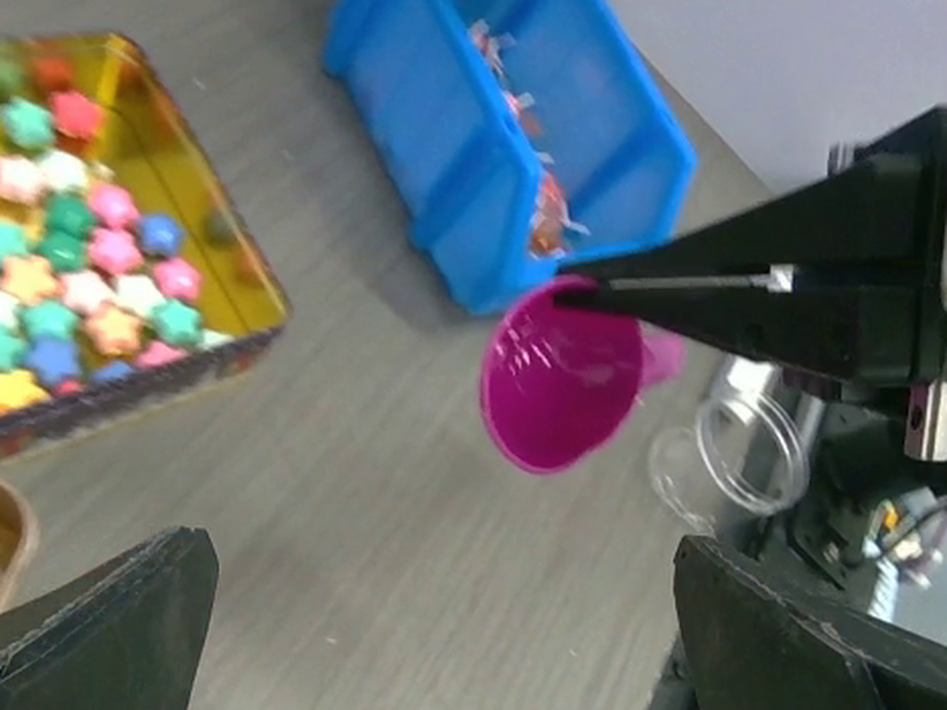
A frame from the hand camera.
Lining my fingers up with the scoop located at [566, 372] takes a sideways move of 0.043m to the right.
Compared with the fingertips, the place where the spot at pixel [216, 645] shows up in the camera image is lower.
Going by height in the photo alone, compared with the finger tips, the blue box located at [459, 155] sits higher.
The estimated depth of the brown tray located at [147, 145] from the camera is 0.408m.
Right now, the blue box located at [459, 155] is 0.342m from the gripper tips.
